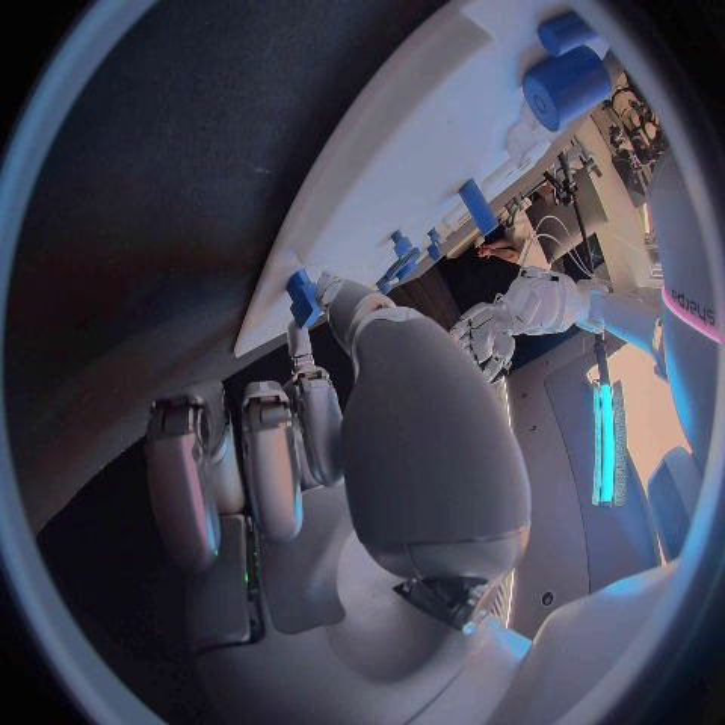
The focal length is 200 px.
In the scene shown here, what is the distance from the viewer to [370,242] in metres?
0.132

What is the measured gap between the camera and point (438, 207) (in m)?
0.147

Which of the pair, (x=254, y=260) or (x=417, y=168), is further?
(x=254, y=260)

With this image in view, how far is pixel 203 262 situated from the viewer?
0.070m

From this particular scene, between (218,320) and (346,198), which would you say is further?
(218,320)

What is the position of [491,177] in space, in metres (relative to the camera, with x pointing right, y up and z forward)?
(0.158, 0.175, 0.170)

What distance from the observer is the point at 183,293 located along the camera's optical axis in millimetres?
74

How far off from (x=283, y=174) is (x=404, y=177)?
0.053 metres

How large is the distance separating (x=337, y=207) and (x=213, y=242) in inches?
2.07

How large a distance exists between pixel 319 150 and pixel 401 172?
0.035m

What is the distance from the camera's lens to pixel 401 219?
125 millimetres

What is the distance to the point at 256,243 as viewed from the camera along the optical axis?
86 mm

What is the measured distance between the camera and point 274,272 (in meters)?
0.101

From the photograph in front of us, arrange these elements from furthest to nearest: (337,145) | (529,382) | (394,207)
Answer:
(529,382) > (394,207) > (337,145)

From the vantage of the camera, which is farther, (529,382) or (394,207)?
(529,382)

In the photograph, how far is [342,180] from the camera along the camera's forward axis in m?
0.064

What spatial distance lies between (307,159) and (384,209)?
0.158 ft

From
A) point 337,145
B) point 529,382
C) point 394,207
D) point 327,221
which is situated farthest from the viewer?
point 529,382

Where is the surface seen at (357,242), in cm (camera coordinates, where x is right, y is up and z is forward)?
(0.0, 6.0, 11.8)

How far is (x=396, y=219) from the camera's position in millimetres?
120

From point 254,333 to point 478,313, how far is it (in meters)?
0.379

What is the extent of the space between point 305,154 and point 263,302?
0.276 feet

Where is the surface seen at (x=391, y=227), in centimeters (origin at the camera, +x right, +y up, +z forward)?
(2.4, 7.6, 12.9)
